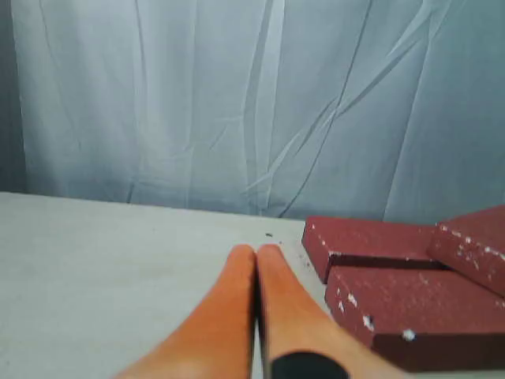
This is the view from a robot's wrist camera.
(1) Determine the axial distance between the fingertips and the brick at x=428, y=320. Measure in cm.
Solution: 24
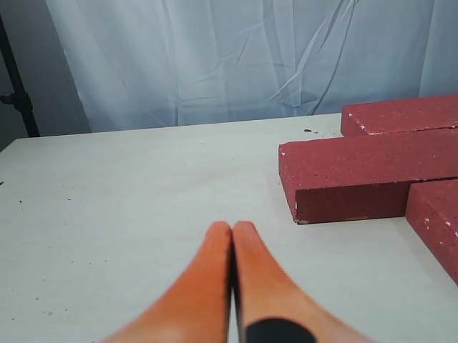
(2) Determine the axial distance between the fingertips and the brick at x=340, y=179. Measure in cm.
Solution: 27
